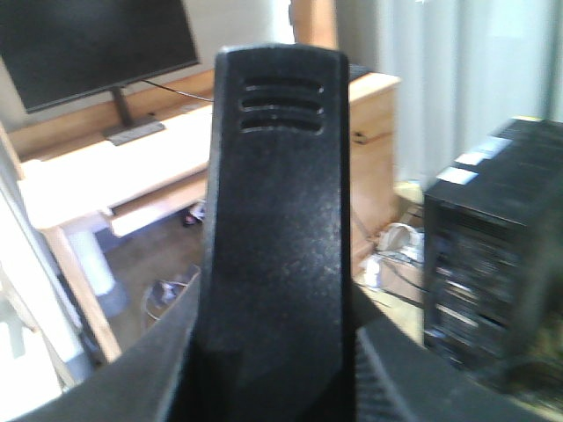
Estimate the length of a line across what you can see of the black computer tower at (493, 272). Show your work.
Physical span ~ 61.5 cm
Edges: (493, 136), (493, 363)
Span in the image = 363 - 136 = 227 px
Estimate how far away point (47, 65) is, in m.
1.15
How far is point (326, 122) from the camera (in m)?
0.11
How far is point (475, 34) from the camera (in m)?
1.54
